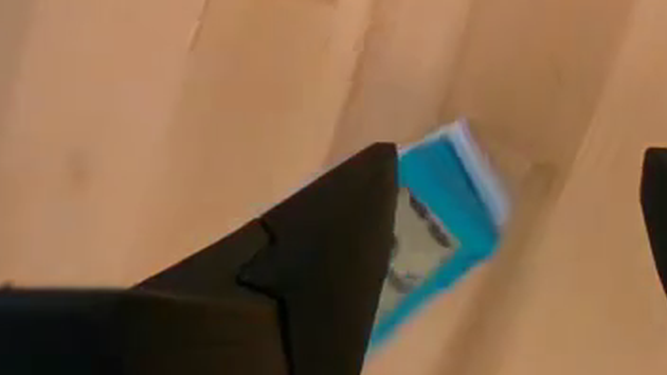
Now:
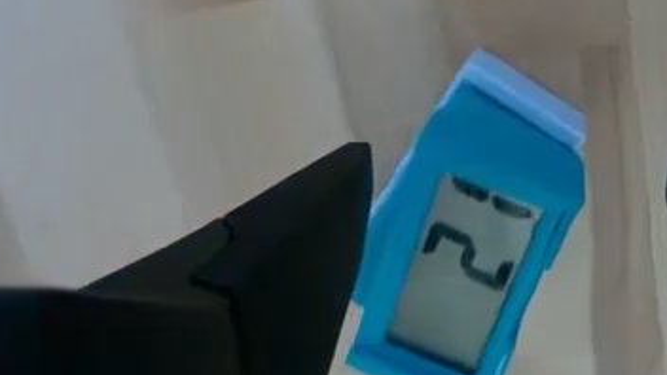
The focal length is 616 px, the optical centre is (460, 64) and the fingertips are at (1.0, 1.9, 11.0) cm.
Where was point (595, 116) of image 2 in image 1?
[521, 207]
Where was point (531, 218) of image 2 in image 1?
[448, 248]
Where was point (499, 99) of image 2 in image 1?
[460, 157]
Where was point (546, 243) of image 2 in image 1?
[452, 270]
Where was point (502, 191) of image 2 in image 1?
[439, 217]
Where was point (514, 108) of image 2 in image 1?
[466, 168]
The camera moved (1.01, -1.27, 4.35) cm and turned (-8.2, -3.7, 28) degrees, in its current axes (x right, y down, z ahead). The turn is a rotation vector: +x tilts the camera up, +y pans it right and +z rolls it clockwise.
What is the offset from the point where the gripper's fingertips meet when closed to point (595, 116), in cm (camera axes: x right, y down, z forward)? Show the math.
Same point in image 1: (521, 207)
Lens distortion: small
Without the rotation = (521, 207) rotated by (8.2, 3.7, -28) degrees = (597, 67)
Shift in y = 67 - 116 = -49 px
Pixels from centre = 67 - 64 = 3 px
Depth = (focal length × move down - pixels from centre × move ahead) / shift = (616 × (-1.27) - 3 × 4.35) / (-49) = (-782.32 - 13.05) / (-49) = -795.37 / (-49) = 16.2 cm
Right of the camera = (x - centre x) × depth / focal length = (595 - 460) × 16.2 / 616 = 3.6 cm
Down from the camera = (y - centre y) × depth / focal length = (116 - 64) × 16.2 / 616 = 1.4 cm
Offset = (right, down, depth) - fingertips = (3.6, 1.4, 16.2) - (1.0, 1.9, 11.0) = (2.6, -0.5, 5.2) cm
If I closed now, would that point be between the fingertips? no
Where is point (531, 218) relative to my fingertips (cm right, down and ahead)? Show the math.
Same point in image 1: (448, 248)
Lens distortion: small
Without the rotation = (448, 248) rotated by (8.2, 3.7, -28) degrees = (551, 135)
Shift in y = 135 - 218 = -83 px
Pixels from centre = 135 - 64 = 71 px
Depth = (focal length × move down - pixels from centre × move ahead) / shift = (616 × (-1.27) - 71 × 4.35) / (-83) = (-782.32 - 308.85) / (-83) = -1091.17 / (-83) = 13.1 cm
Right of the camera = (x - centre x) × depth / focal length = (531 - 460) × 13.1 / 616 = 1.5 cm
Down from the camera = (y - centre y) × depth / focal length = (218 - 64) × 13.1 / 616 = 3.3 cm
Offset = (right, down, depth) - fingertips = (1.5, 3.3, 13.1) - (1.0, 1.9, 11.0) = (0.5, 1.4, 2.1) cm
If I closed now, would that point be between the fingertips? no
